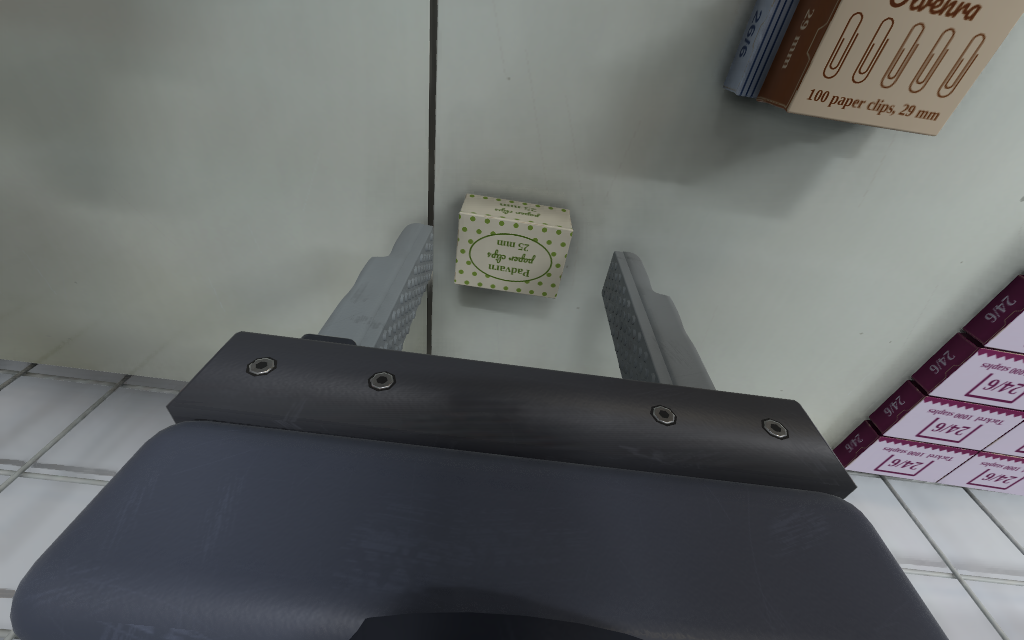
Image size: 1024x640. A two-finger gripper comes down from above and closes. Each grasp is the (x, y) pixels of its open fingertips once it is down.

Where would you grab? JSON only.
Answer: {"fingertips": [[473, 307], [535, 147]]}

